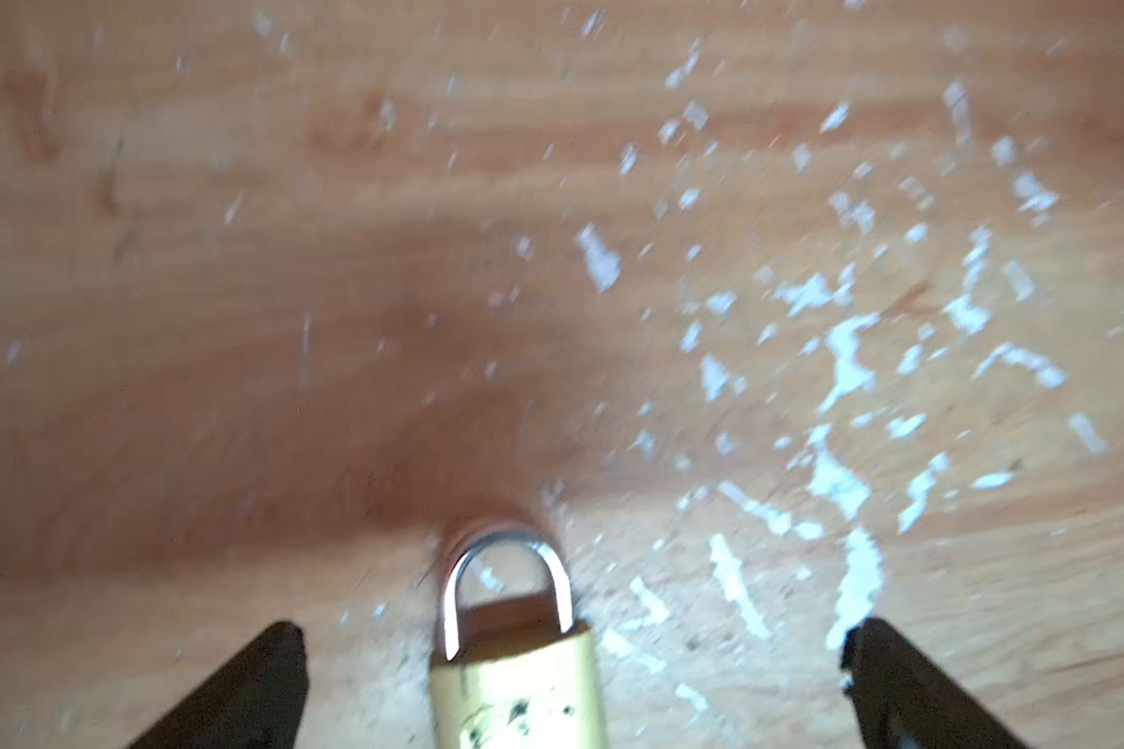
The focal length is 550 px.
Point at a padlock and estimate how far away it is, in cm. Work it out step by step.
Pixel: (513, 683)
Edges: (428, 679), (596, 659)
Size in the image = sqrt((596 - 428)^2 + (679 - 659)^2) = 169 px
Real size: about 4.8 cm
Distance from the camera = focal length * real size / size in the image = 550 * 4.8 / 169 = 15.6 cm
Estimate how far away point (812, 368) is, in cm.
19.5
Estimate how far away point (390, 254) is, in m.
0.17
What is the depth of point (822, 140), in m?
0.20
